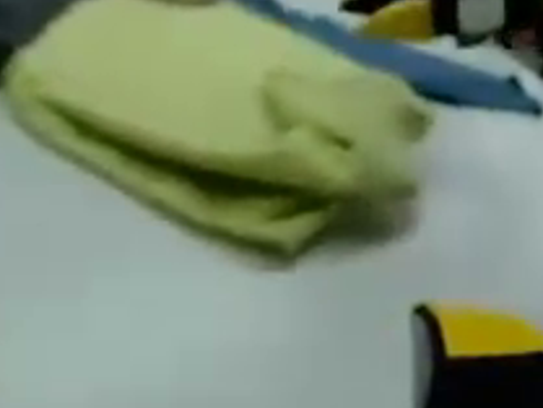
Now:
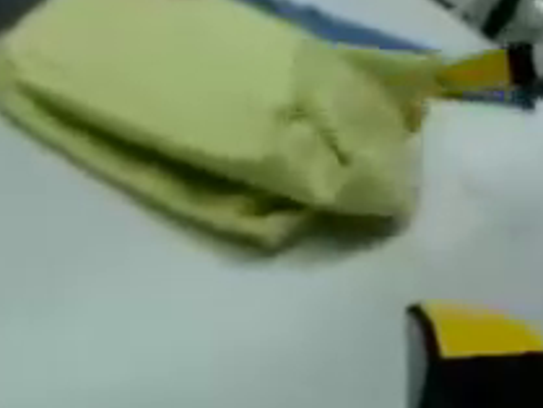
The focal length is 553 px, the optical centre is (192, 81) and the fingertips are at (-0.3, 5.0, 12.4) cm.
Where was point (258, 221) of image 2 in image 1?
[273, 228]
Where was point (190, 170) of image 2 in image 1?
[207, 179]
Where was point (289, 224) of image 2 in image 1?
[304, 231]
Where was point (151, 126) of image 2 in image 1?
[168, 136]
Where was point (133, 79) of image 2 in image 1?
[151, 91]
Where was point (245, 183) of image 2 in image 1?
[258, 190]
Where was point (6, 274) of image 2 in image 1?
[19, 281]
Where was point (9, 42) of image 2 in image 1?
[29, 56]
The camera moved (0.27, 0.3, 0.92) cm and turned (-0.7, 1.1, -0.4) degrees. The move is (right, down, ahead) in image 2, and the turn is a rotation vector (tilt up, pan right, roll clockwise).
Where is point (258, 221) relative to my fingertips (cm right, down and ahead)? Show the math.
In image 1: (273, 228)
Lens distortion: small
Without the rotation = (273, 228) rotated by (0.7, -1.1, 0.4) degrees = (261, 221)
Parallax in x = 261 - 258 = 3 px, too small to triangulate
Depth ≈ 24.3 cm
Right of the camera ≈ 3.0 cm
Down from the camera ≈ 6.3 cm
From the fingertips = (right, down, depth) - fingertips = (3.0, 6.3, 24.3) - (-0.3, 5.0, 12.4) = (3.3, 1.3, 11.9) cm
Would closing now pinch that exact spot? no
